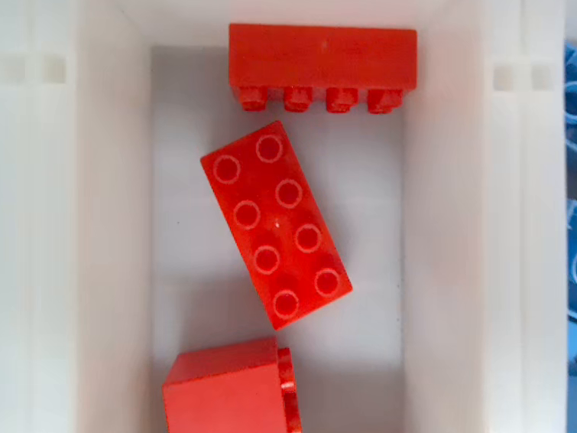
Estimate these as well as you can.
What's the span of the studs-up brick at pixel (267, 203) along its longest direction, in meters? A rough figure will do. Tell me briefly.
About 0.06 m, I think.
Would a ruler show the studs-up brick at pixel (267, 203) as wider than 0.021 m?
yes
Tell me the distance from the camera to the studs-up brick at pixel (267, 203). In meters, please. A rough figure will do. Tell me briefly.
0.18 m or so.
